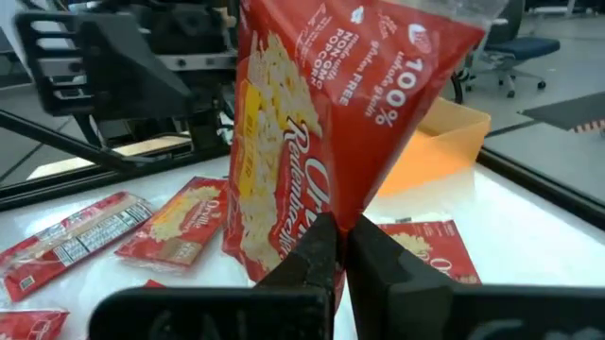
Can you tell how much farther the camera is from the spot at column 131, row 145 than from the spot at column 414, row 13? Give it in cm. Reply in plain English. Compared with the spot at column 414, row 13, the spot at column 131, row 145 is farther from the lens by 56cm.
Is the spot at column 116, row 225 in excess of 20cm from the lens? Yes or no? Yes
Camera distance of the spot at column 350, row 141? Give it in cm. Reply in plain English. The camera sees the spot at column 350, row 141 at a depth of 9cm.
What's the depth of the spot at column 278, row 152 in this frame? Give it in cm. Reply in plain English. The depth at the spot at column 278, row 152 is 13cm.
